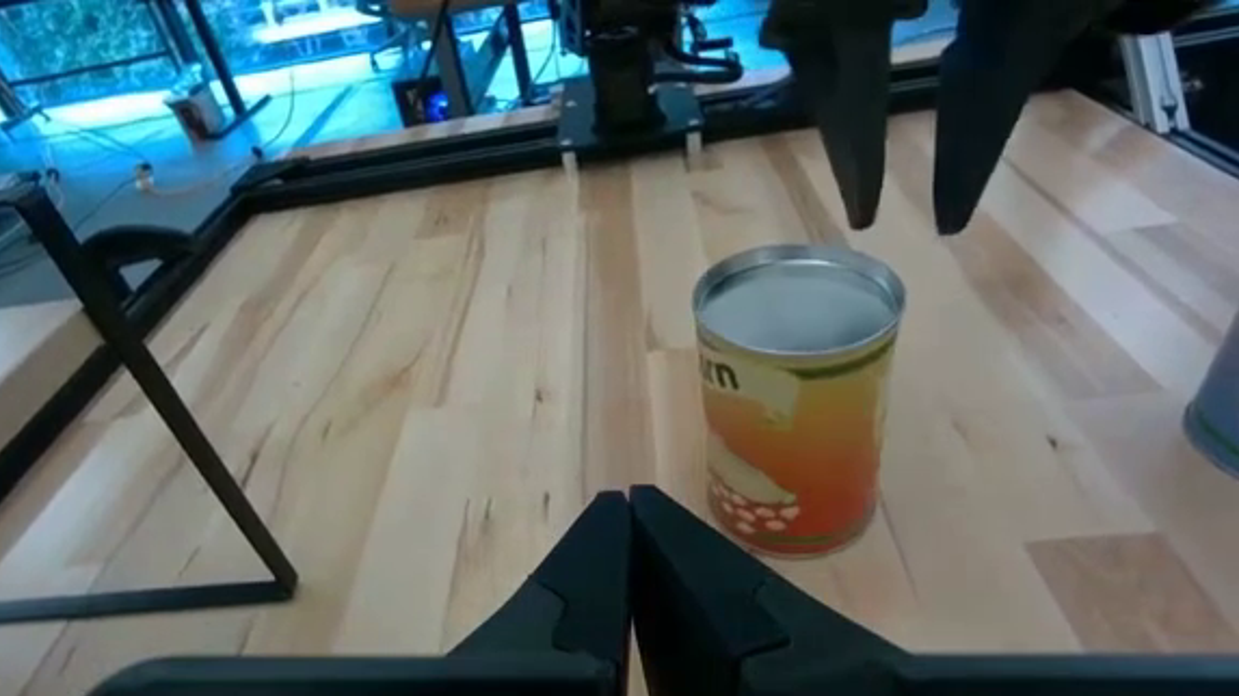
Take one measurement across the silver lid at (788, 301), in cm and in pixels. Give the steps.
True size ≈ 6.3 cm
Endpoints: (695, 301), (902, 301)
Size in pixels = 902 − 695 = 207 px
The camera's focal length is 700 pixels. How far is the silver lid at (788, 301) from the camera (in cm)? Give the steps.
Depth = focal length × true size / size in pixels = 700 × 6.3 / 207 = 21.3 cm
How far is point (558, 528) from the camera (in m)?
0.301
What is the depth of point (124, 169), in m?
3.552
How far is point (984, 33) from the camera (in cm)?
21.3
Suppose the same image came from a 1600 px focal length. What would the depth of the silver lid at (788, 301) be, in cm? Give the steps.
Depth = focal length × true size / size in pixels = 1600 × 6.3 / 207 = 48.7 cm
